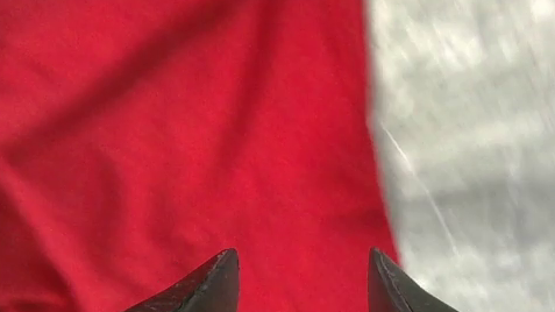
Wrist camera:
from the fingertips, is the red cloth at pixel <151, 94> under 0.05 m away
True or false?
false
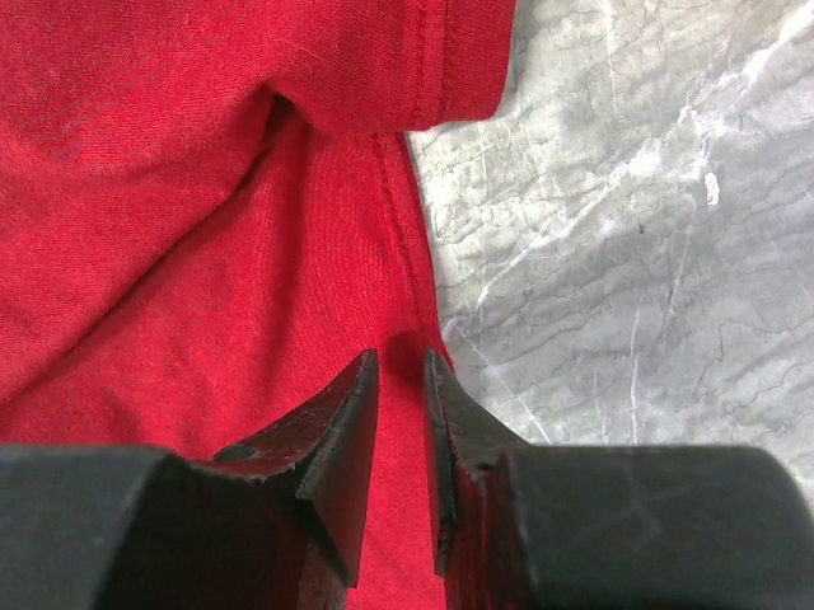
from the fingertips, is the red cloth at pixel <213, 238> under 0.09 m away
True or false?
true
